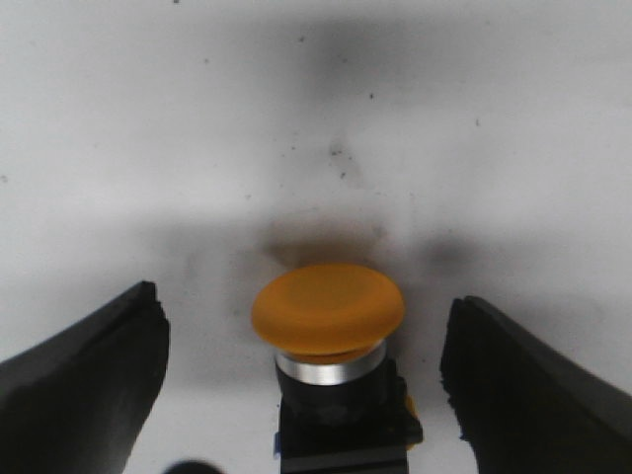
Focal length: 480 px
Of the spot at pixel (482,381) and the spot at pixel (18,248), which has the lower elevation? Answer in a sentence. It's the spot at pixel (18,248).
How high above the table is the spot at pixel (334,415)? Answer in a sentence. Its height is 29 mm.
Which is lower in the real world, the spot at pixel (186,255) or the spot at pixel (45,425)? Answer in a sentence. It's the spot at pixel (186,255).
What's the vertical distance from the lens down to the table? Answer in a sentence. It's 132 mm up.
